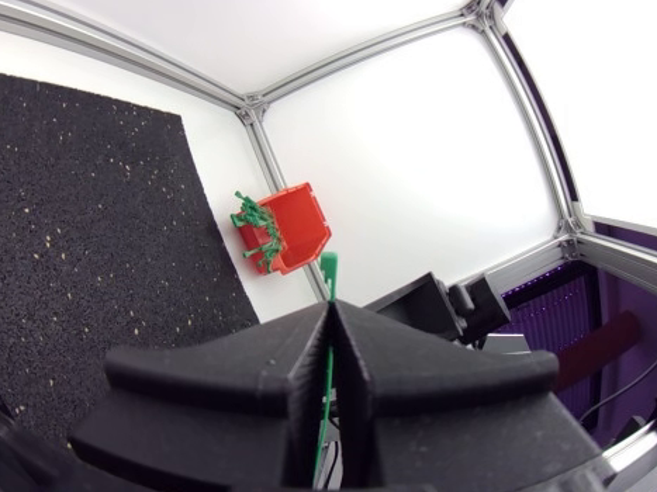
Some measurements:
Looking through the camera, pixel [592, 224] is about 25.1 inches away.
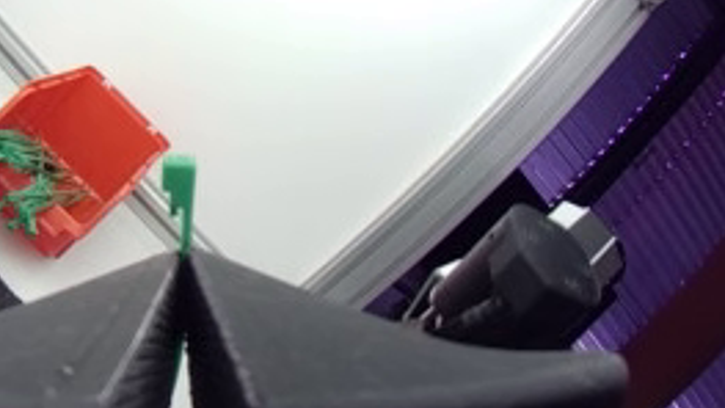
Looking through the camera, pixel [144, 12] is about 31.3 inches away.
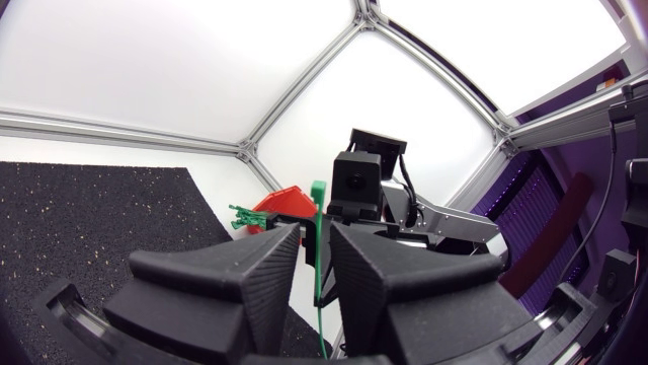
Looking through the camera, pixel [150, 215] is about 14.0 inches away.
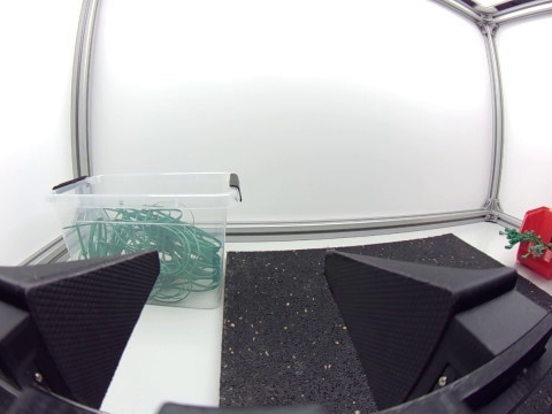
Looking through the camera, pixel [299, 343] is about 11.1 inches away.
